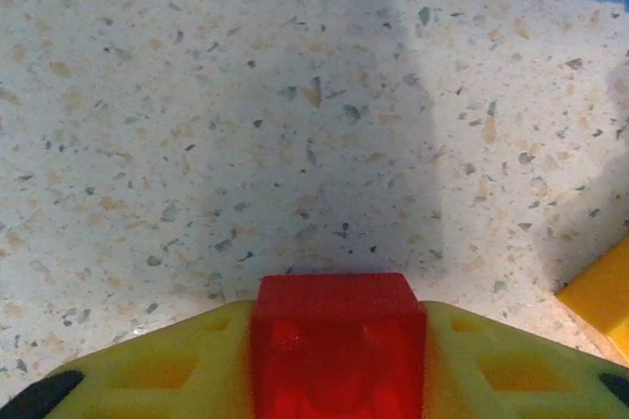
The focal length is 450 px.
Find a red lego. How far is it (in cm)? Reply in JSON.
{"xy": [337, 341], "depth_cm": 8.0}
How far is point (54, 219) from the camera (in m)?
0.099
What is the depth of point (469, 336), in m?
0.074
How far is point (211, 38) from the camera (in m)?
0.096
